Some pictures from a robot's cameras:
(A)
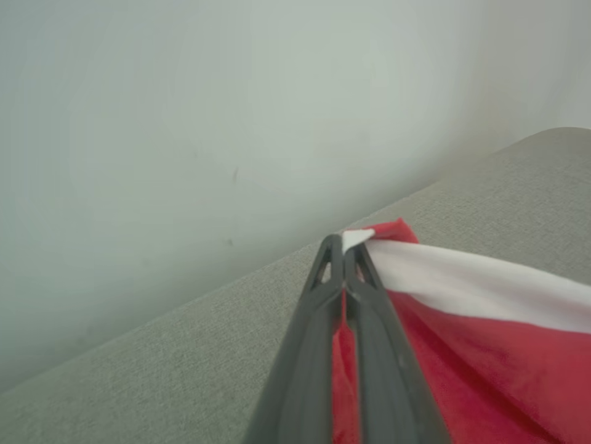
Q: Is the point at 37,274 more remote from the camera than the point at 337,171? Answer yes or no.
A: No
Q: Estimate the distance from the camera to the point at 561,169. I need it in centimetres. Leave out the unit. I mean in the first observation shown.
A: 31.1
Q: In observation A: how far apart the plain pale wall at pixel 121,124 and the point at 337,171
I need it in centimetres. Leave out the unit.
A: 25.9
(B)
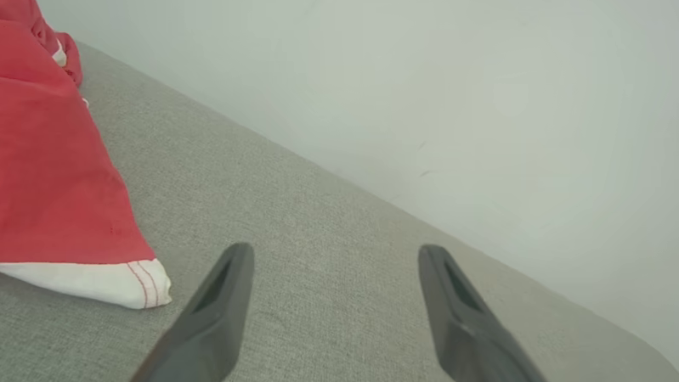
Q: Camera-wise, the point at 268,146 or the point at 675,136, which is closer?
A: point at 268,146
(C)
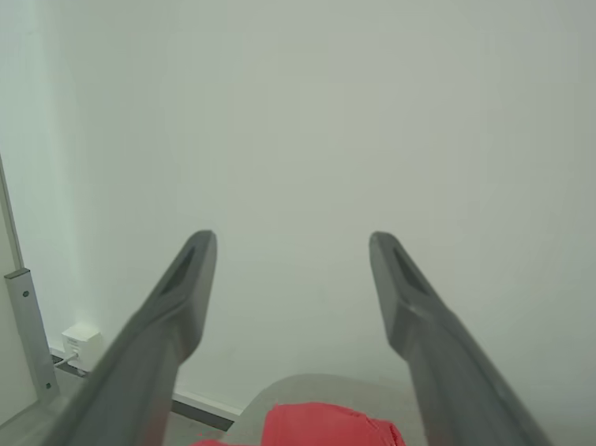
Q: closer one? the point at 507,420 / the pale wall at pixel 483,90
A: point at 507,420
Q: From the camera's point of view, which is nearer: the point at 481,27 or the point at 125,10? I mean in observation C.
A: point at 481,27
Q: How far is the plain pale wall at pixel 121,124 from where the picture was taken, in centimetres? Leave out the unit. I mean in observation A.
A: 26.8
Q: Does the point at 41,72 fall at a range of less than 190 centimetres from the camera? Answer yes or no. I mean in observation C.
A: Yes
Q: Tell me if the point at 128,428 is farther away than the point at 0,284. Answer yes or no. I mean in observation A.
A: No
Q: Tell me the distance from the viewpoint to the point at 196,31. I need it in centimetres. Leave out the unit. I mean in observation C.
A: 61.8
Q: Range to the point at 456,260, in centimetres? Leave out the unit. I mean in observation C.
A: 54.7
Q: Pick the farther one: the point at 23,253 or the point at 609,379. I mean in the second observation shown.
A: point at 609,379
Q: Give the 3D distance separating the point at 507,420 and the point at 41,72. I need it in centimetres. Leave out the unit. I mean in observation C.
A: 97.2
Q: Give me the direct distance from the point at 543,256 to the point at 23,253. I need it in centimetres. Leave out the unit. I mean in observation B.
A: 77.8
